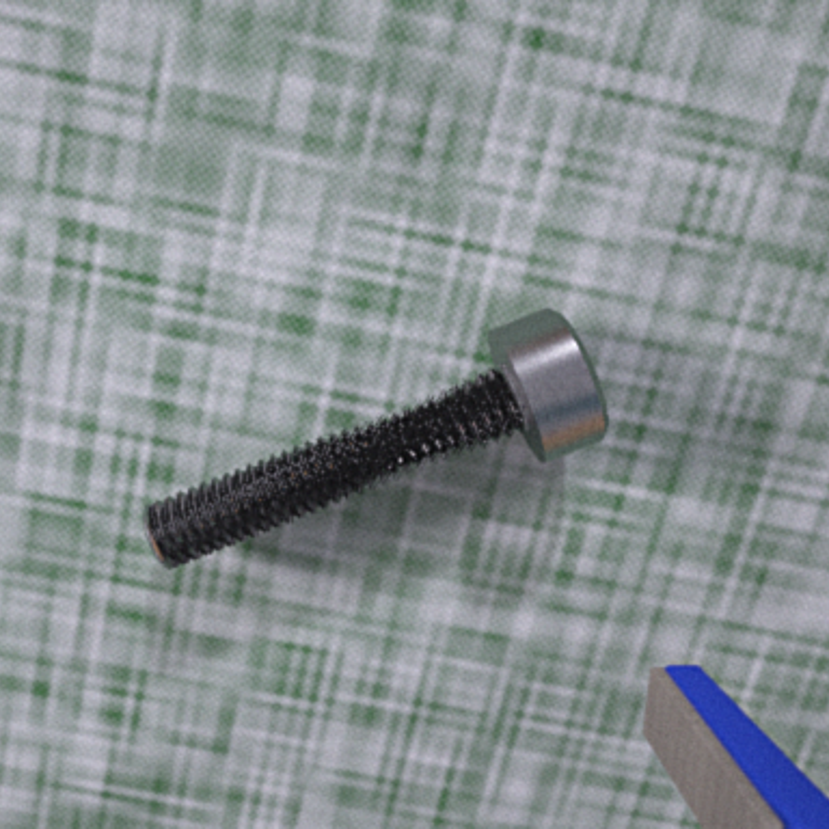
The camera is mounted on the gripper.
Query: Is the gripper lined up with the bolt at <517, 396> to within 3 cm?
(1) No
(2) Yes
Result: 1
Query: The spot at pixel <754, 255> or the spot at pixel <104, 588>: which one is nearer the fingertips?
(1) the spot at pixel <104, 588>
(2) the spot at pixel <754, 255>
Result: 1
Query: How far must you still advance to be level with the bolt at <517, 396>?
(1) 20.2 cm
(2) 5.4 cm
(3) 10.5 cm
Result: 3
